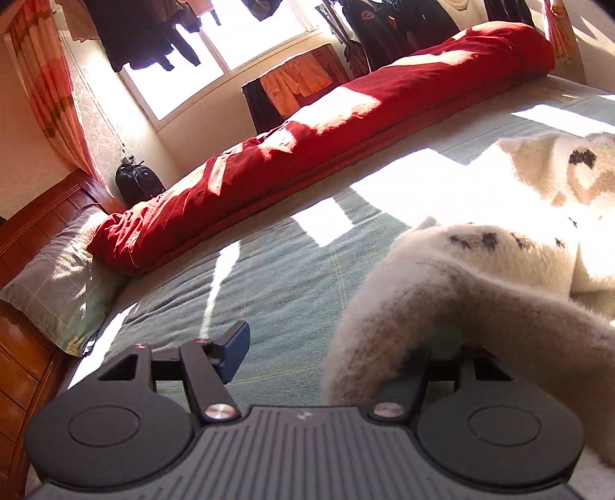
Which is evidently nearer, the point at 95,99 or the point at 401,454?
the point at 401,454

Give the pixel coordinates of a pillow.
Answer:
[54,273]

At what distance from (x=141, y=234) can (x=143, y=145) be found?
148.1cm

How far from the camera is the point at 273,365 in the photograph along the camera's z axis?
1.010 ft

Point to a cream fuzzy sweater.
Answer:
(500,269)

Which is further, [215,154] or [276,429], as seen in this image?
[215,154]

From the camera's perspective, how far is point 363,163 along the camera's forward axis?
2.051 ft

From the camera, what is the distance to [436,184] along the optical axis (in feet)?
1.36

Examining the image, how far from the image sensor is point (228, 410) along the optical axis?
0.06m

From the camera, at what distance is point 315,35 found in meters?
1.74

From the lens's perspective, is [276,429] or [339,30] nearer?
[276,429]

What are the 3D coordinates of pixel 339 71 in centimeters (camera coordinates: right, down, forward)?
(21.8, -116.0, 148.2)

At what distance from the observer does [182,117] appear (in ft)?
6.72

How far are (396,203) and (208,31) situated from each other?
232.4 centimetres

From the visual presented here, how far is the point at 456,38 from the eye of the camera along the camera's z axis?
749 millimetres

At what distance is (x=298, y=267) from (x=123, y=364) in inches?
14.72

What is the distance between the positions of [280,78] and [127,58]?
1.14 meters

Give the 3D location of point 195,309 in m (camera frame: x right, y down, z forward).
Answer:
(-0.205, 0.093, 0.505)

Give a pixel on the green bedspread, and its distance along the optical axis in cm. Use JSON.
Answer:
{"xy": [277, 277], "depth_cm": 45.1}

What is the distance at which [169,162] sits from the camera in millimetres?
2162
